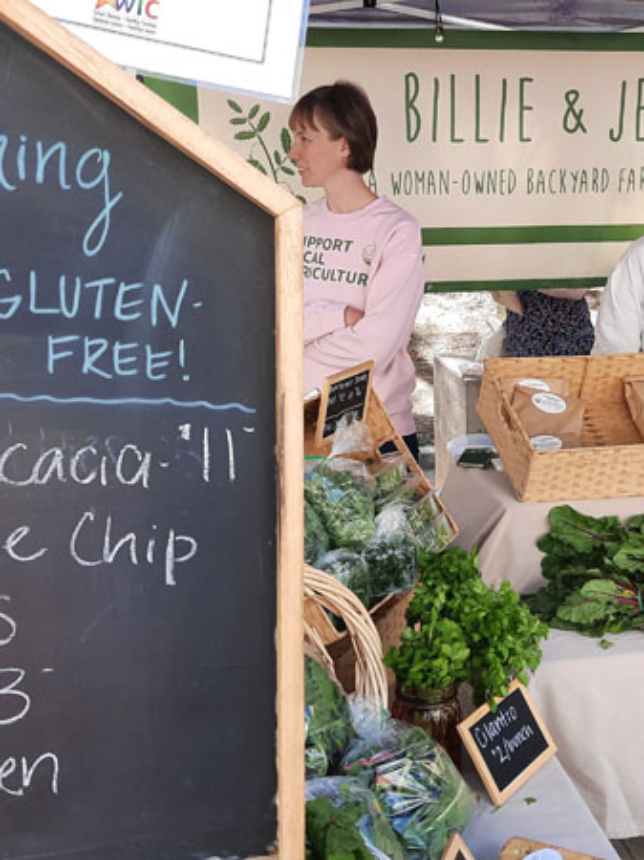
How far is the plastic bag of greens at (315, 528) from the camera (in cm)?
216.8
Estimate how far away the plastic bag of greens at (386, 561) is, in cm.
218.6
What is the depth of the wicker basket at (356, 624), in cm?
179.8
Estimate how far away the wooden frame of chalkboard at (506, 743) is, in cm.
185.0
